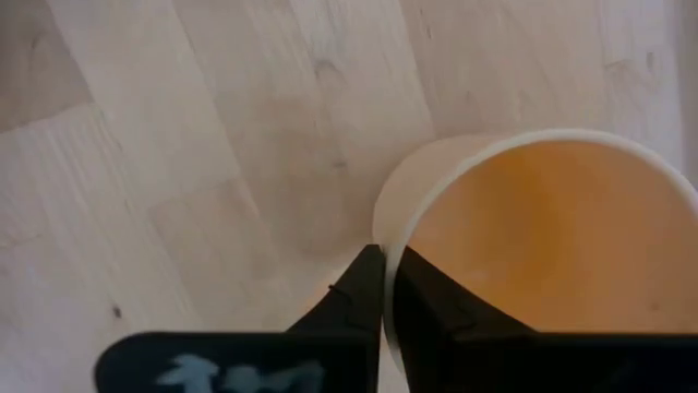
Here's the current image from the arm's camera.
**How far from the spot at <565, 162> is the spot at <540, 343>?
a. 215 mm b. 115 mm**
b.

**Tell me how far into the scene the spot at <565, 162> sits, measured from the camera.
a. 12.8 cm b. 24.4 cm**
a.

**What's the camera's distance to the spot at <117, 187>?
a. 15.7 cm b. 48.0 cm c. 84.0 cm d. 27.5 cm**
a.

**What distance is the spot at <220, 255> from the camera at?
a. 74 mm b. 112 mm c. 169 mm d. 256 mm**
c.

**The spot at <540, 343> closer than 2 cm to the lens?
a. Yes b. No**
b.

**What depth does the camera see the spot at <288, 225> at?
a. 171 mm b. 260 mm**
a.

